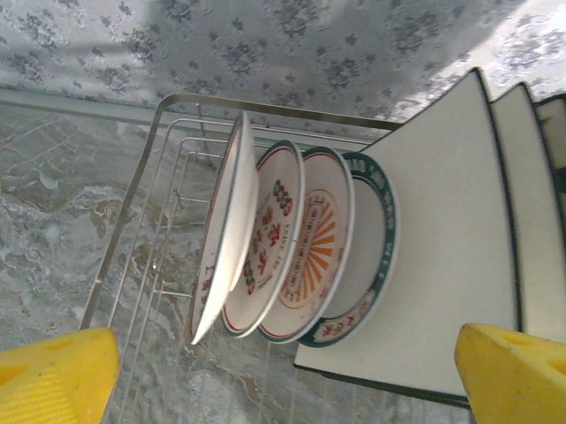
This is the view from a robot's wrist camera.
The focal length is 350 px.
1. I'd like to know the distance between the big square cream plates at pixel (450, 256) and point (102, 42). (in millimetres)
Roughly 425 millimetres in a straight line.
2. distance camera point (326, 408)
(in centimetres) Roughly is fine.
It's about 35 centimetres away.
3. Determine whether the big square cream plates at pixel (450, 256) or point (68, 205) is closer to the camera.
The big square cream plates at pixel (450, 256) is nearer the lens.
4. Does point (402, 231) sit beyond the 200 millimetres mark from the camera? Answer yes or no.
yes
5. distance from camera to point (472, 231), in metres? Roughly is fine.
0.22 metres or so.
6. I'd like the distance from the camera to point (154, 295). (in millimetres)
Maybe 388 millimetres.
